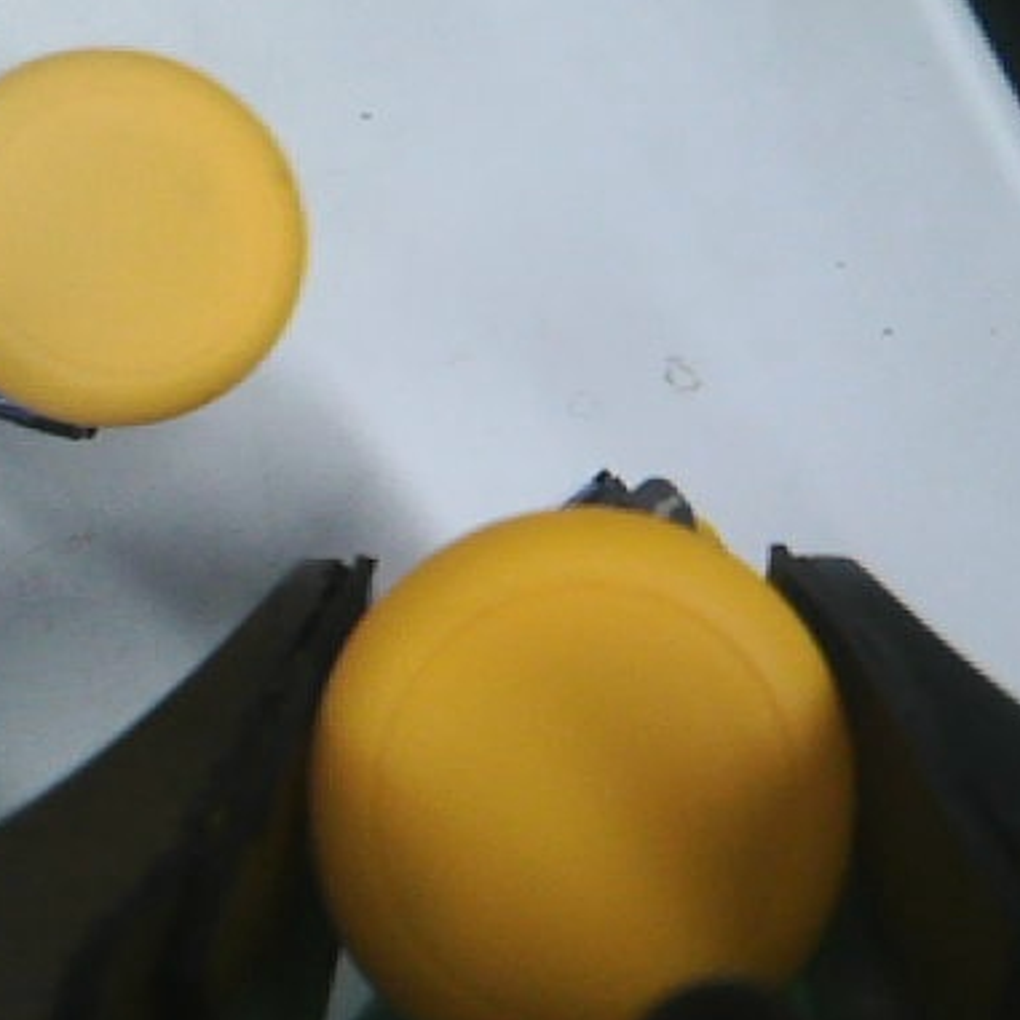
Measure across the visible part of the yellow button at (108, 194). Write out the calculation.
Real size: about 3.7 cm
Endpoints: (108, 52), (108, 424)
Apparent size = 424 - 52 = 372 px
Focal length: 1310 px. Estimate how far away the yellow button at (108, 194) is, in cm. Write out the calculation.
Distance = focal length * real size / apparent size = 1310 * 3.7 / 372 = 13.0 cm
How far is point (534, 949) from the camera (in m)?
0.091
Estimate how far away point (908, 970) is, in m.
0.088
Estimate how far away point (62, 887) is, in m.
0.069
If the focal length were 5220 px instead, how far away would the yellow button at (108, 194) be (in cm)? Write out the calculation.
Distance = focal length * real size / apparent size = 5220 * 3.7 / 372 = 51.9 cm
